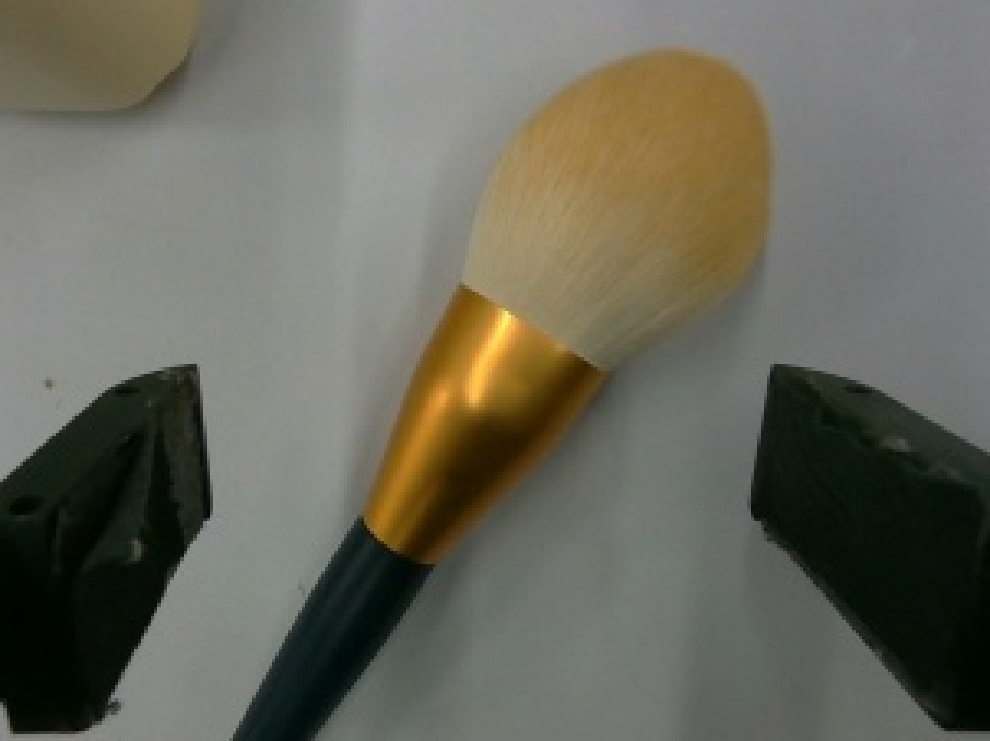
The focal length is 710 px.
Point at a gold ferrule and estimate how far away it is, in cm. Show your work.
Location: (499, 391)
Edges: (396, 551), (534, 328)
Size in pixels = sqrt((534 - 396)**2 + (551 - 328)**2) = 262 px
Real size ~ 4.5 cm
Distance from the camera = focal length * real size / size in pixels = 710 * 4.5 / 262 = 12.2 cm
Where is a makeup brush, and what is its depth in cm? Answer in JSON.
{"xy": [621, 218], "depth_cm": 10.8}
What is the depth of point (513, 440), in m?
0.116
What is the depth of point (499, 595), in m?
0.135
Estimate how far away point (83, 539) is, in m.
0.067
